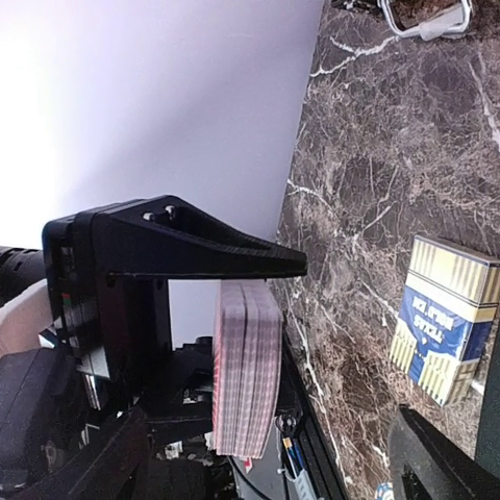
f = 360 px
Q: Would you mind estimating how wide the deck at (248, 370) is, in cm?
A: The deck at (248, 370): about 2.1cm.
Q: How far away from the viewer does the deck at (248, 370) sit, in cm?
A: Roughly 10.7cm.
